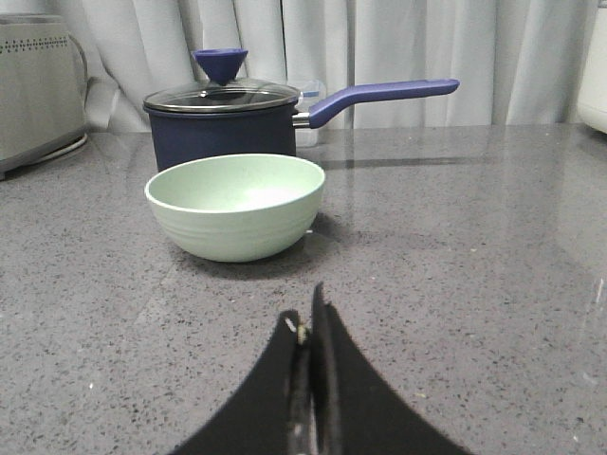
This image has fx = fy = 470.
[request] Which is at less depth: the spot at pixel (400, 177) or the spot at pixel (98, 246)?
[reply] The spot at pixel (98, 246)
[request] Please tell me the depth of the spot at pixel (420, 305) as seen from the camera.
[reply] Roughly 290 millimetres
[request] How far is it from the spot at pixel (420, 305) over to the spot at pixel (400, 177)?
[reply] Roughly 251 millimetres
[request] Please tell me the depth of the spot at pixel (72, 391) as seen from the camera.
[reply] Roughly 235 millimetres
